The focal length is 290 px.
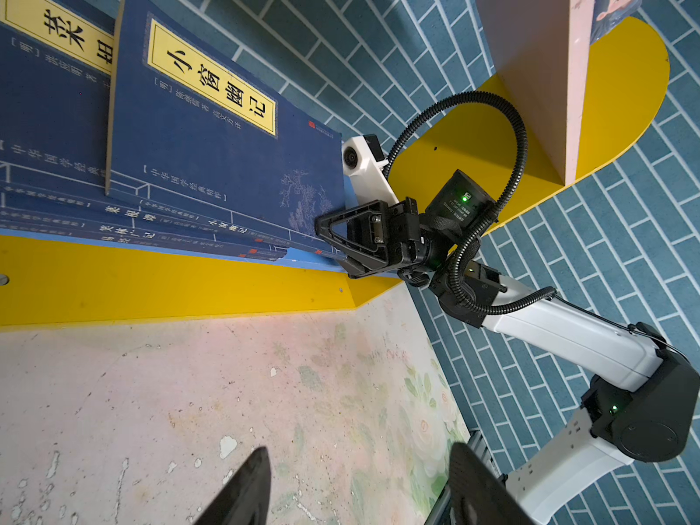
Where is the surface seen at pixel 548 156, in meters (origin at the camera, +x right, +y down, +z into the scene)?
(0.269, -0.131, 0.400)

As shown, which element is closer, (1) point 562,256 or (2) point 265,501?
(2) point 265,501

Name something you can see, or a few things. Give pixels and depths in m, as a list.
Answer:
- yellow base strip (132, 281): 0.311 m

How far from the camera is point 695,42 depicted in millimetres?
588

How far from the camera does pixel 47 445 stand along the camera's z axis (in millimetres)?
219

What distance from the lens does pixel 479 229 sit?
1.038 feet

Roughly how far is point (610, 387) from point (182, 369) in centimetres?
49.6

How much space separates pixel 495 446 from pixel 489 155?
2.362 ft

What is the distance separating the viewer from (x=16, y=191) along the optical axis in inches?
5.65

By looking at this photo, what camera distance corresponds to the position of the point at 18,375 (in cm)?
22.8

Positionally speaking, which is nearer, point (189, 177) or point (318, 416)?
point (189, 177)

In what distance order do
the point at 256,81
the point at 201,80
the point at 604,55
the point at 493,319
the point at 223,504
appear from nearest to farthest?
the point at 223,504 < the point at 201,80 < the point at 256,81 < the point at 493,319 < the point at 604,55

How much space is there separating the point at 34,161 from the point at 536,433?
95.5cm

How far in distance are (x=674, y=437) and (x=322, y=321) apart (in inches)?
17.93

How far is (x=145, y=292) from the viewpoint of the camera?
0.315m

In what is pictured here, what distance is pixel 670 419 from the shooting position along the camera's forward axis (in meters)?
0.278

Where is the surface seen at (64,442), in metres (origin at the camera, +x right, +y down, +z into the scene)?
(-0.222, 0.131, 0.226)

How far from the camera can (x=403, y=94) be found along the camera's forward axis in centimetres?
66.5
